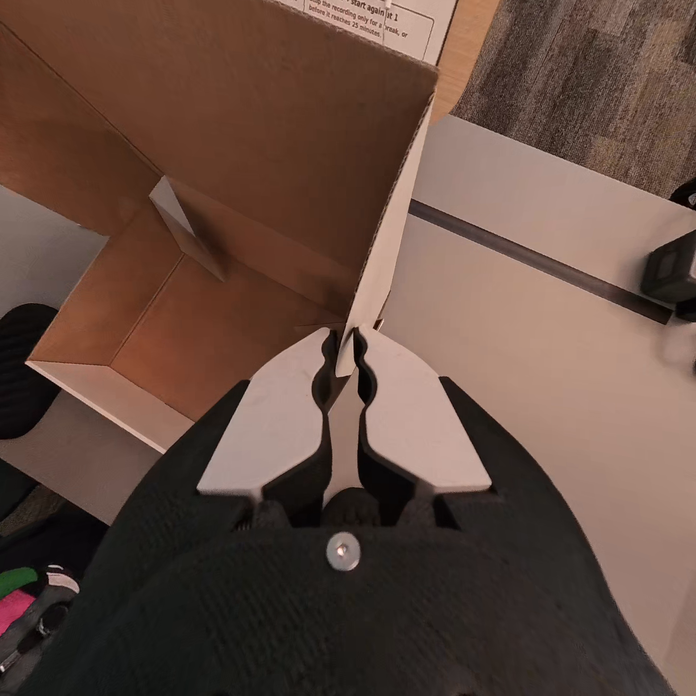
nearer the camera, the point at x=90, y=52 or the point at x=545, y=330 - the point at x=90, y=52
the point at x=613, y=198 observed depth - 42.8 cm
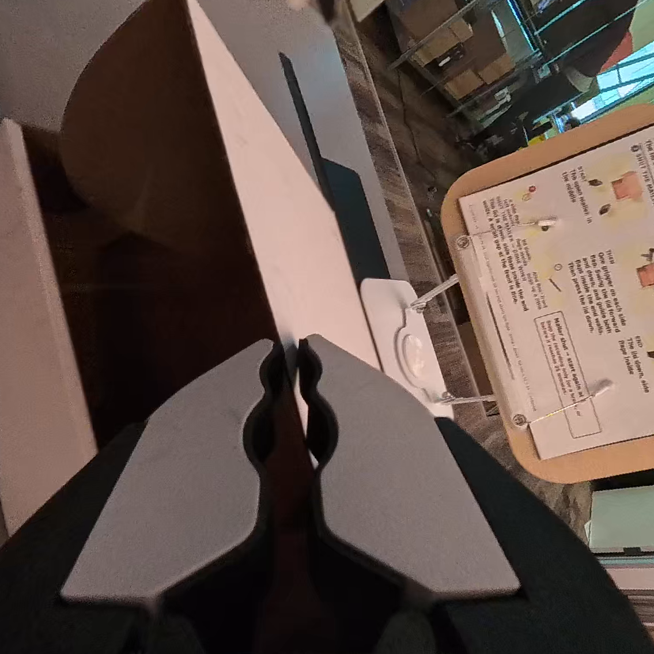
nearer the camera, the point at x=147, y=68 or the point at x=373, y=501 - the point at x=373, y=501
the point at x=461, y=75 observed depth - 401.1 cm
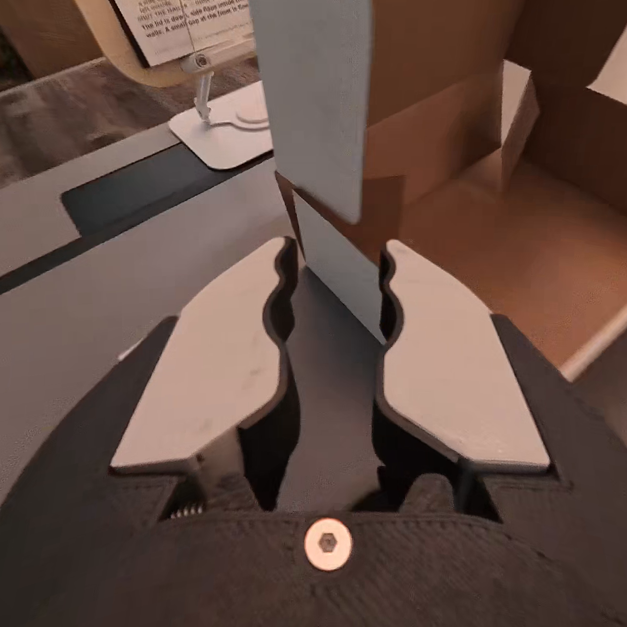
the point at x=606, y=311 observed depth - 33.7 cm
